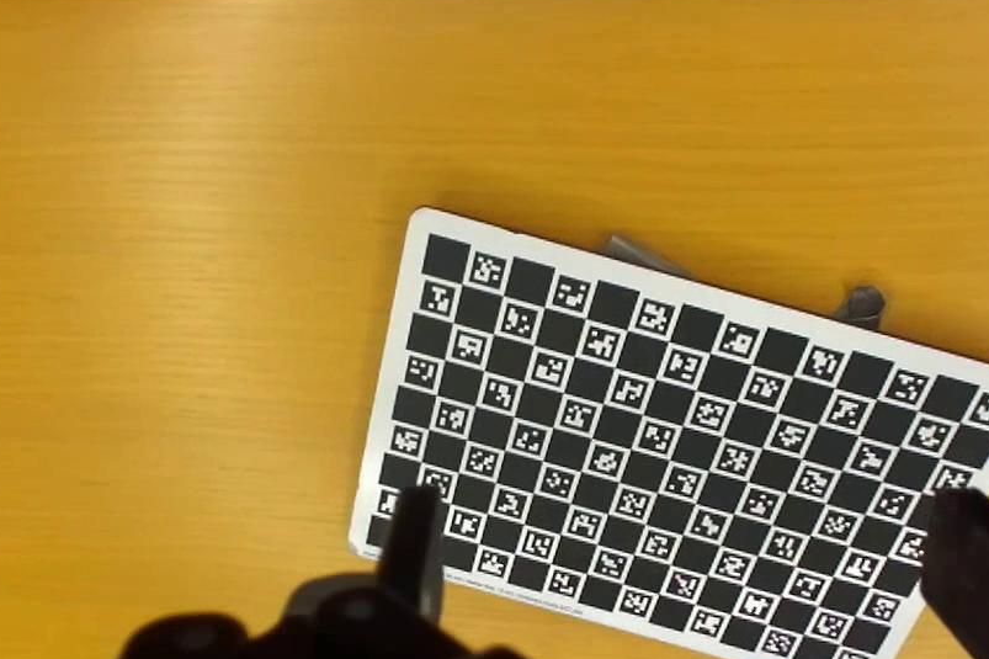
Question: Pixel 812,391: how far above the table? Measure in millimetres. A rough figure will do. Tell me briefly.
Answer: Its height is 16 mm.

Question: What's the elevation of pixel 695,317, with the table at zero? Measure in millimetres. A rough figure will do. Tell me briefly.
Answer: Its height is 18 mm.

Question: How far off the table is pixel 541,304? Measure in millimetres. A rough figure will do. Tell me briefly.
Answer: Its height is 17 mm.

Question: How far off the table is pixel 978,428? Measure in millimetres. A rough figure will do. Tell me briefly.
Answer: It's 17 mm up.

